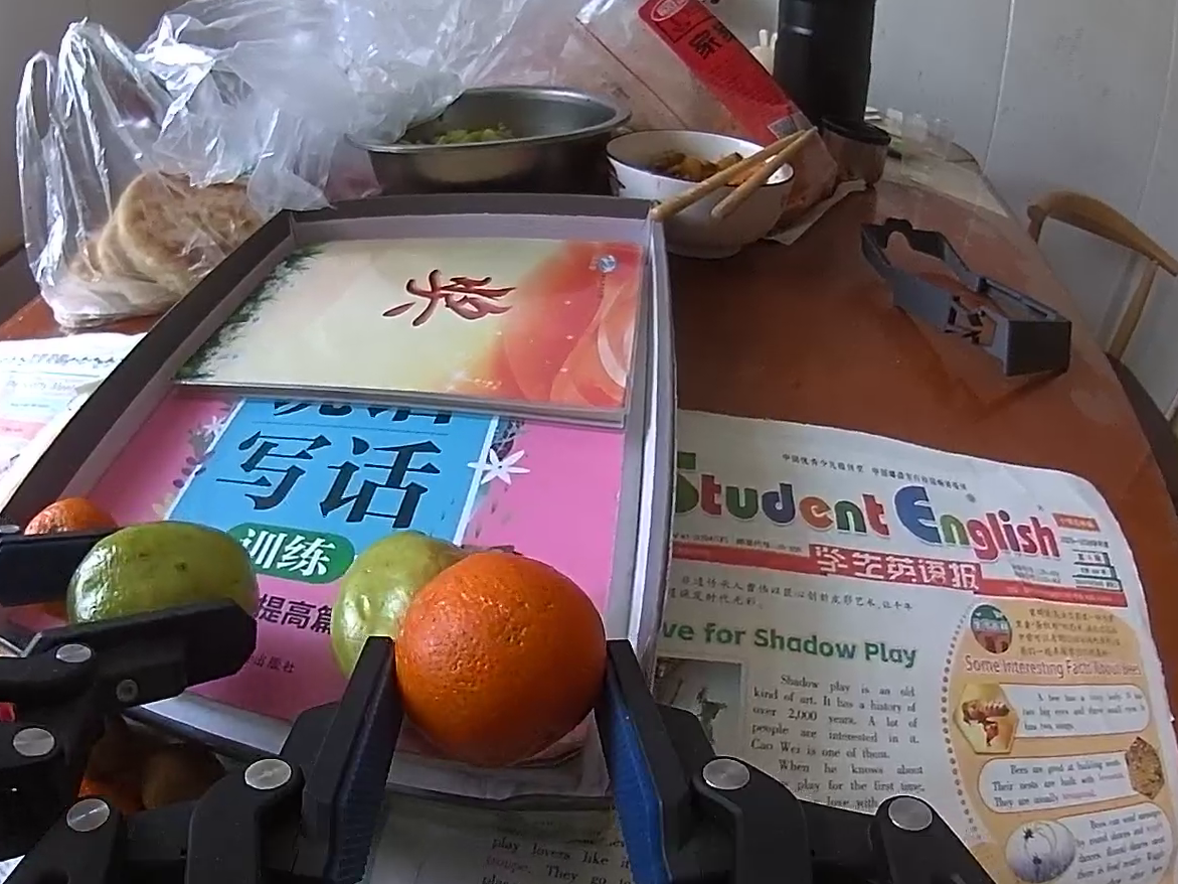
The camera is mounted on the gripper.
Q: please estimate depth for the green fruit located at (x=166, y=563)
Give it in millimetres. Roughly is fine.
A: About 132 millimetres
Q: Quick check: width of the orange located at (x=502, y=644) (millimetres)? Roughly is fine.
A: About 38 millimetres
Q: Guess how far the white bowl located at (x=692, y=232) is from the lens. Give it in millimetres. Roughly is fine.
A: About 300 millimetres
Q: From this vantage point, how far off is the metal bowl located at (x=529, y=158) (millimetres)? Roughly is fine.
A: About 318 millimetres
